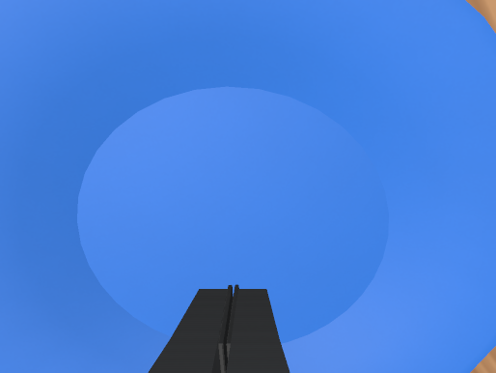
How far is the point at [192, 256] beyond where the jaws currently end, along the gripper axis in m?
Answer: around 0.024 m
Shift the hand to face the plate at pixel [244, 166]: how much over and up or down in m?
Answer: right by 0.001 m; up by 0.025 m
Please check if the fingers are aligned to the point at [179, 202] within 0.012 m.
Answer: no
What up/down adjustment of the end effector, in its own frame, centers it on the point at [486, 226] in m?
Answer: up by 0.012 m
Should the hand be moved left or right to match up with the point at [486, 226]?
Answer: right
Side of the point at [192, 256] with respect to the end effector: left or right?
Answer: left
